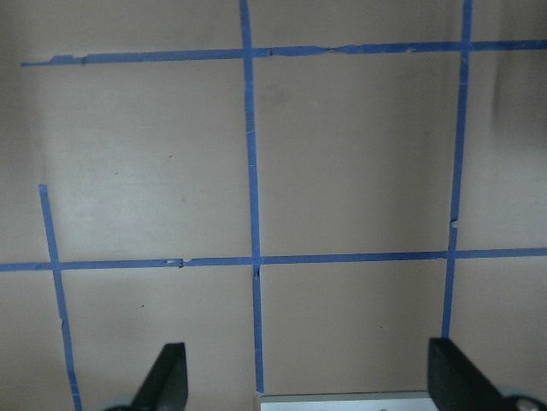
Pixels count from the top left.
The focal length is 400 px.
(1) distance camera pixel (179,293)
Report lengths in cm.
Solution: 49.7 centimeters
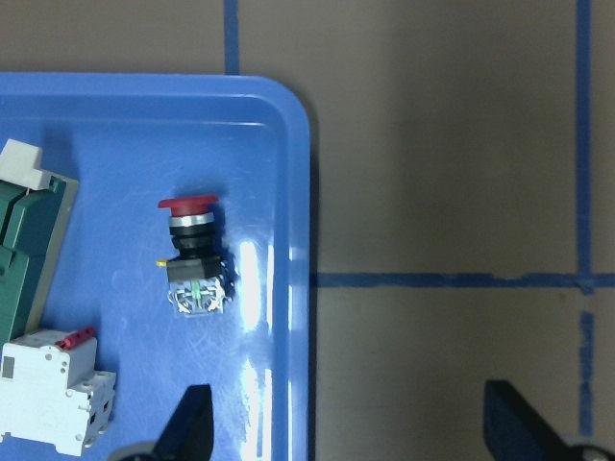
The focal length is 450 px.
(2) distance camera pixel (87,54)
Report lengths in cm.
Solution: 30.9 centimeters
